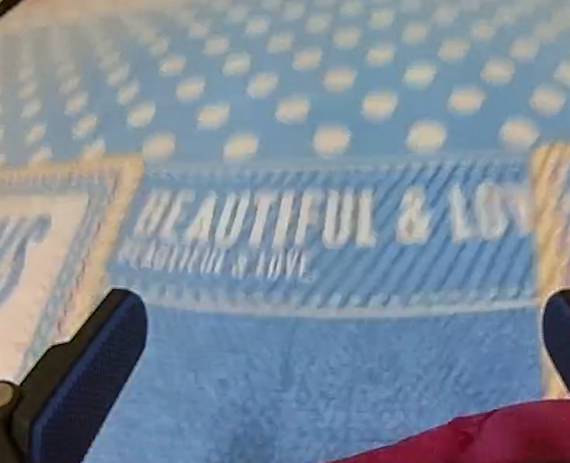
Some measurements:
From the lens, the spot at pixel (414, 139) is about 35 cm away.
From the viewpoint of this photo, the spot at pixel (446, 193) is 31 cm away.
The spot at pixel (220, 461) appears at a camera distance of 22 cm.
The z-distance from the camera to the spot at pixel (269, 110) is 40 cm.
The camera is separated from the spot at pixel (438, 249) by 28 cm.
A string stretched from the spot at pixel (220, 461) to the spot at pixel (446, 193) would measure 22 cm.
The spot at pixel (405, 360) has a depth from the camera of 24 cm.
